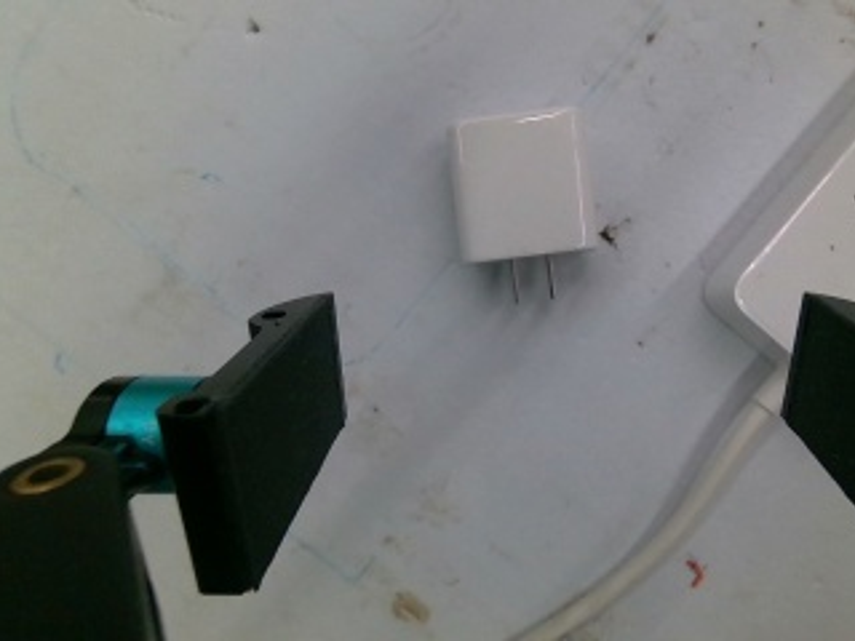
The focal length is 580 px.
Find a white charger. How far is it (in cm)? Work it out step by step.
Location: (522, 193)
Opposite edges: (458, 215), (591, 198)
Size in the image = sqrt((591 - 458)**2 + (215 - 198)**2) = 134 px
Real size ~ 4.4 cm
Depth = focal length * real size / size in the image = 580 * 4.4 / 134 = 19.0 cm
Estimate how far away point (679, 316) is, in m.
0.219
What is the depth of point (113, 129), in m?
0.215
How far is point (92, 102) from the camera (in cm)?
21.4
